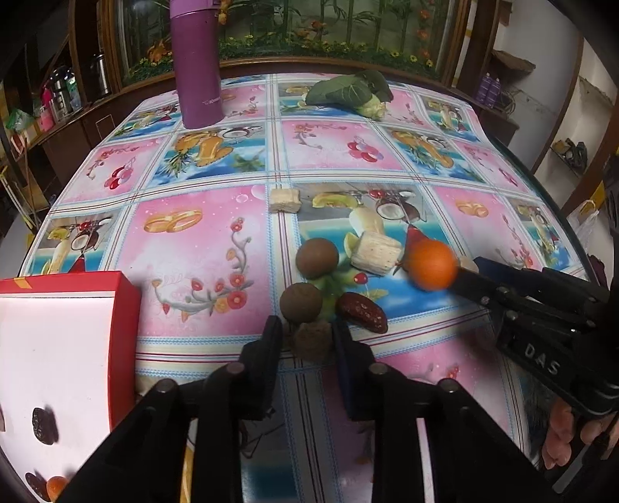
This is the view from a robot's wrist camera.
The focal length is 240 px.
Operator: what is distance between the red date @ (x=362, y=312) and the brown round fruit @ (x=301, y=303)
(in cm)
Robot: 3.3 centimeters
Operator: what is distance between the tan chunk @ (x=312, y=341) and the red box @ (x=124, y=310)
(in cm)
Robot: 10.8 centimeters
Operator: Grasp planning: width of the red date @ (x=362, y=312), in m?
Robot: 0.016 meters
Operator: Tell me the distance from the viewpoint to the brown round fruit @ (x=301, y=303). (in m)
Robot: 0.122 meters
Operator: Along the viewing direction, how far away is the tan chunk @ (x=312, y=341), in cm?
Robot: 11.6 centimeters
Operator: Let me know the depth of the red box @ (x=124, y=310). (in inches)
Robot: 4.1 inches
